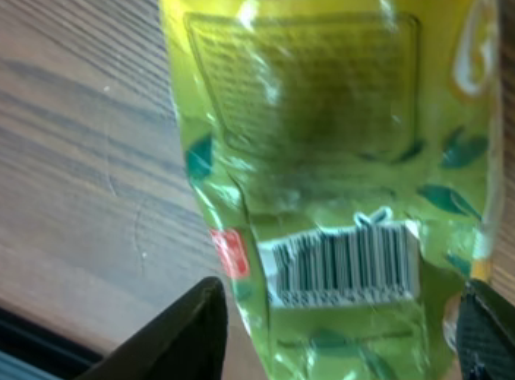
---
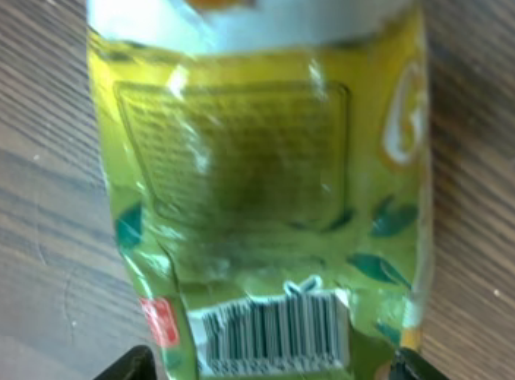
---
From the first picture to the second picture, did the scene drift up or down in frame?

down

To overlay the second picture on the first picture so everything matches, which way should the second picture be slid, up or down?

up

